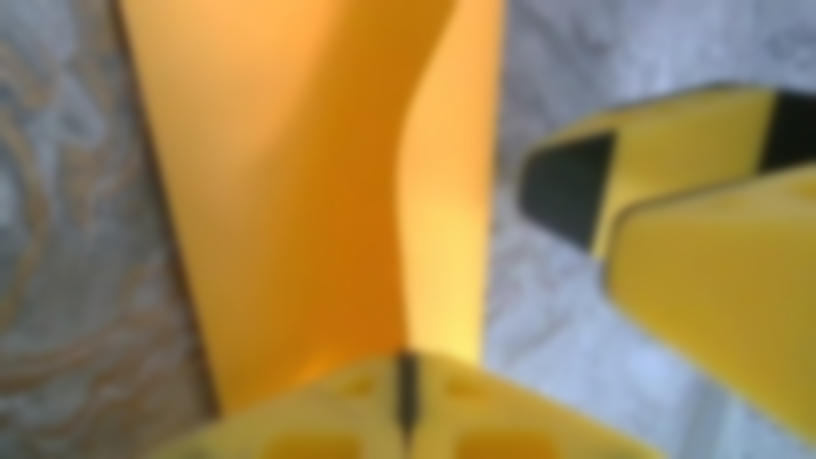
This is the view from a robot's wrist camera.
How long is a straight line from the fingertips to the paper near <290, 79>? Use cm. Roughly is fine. 5 cm
